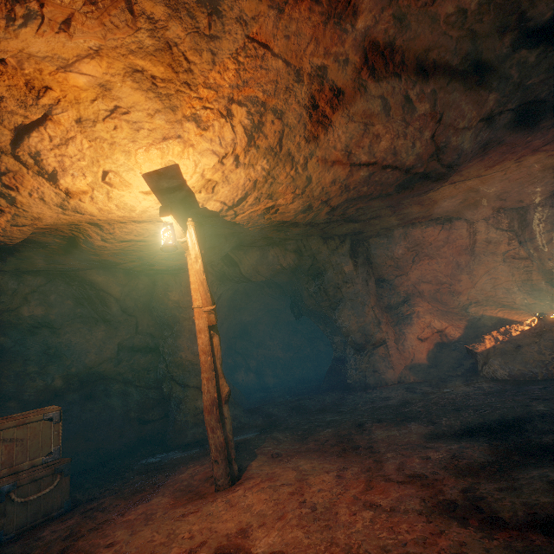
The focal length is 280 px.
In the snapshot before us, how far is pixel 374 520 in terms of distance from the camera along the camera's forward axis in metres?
2.79

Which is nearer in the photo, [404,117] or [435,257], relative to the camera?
[404,117]

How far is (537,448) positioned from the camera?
3.59 meters

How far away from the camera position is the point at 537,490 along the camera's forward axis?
9.01ft

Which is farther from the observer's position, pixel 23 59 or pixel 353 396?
pixel 353 396

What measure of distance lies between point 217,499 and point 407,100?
6505 millimetres

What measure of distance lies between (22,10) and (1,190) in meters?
2.43

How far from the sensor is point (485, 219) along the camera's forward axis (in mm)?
9805

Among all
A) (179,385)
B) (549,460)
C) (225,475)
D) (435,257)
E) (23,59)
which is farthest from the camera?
(435,257)

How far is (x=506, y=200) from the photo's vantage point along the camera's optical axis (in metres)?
9.07

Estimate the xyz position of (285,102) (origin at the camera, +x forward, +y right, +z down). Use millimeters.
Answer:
(4086, 121, -2573)

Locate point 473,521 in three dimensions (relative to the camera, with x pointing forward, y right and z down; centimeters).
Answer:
(253, 179, 223)

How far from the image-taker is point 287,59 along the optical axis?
11.8ft

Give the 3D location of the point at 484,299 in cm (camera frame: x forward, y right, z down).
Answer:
(1081, 809, 86)

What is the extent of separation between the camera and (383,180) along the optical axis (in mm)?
5574

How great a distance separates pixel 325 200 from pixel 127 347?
7680mm

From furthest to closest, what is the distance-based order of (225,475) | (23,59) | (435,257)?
(435,257) → (225,475) → (23,59)

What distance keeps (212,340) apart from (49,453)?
3.34 metres

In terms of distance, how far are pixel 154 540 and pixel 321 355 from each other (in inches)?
607

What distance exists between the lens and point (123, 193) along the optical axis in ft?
14.0

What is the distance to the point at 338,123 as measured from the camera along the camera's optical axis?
4602 mm

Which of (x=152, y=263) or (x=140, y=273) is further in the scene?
(x=140, y=273)

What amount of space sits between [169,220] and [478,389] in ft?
24.9
